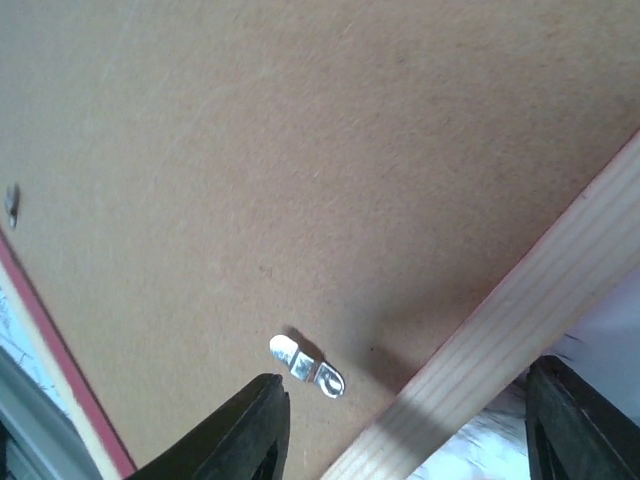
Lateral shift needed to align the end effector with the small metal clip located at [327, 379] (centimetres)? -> 1.8 cm to the left, approximately.
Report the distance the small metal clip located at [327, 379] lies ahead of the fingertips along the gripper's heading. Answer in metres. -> The small metal clip located at [327, 379]: 0.024 m.
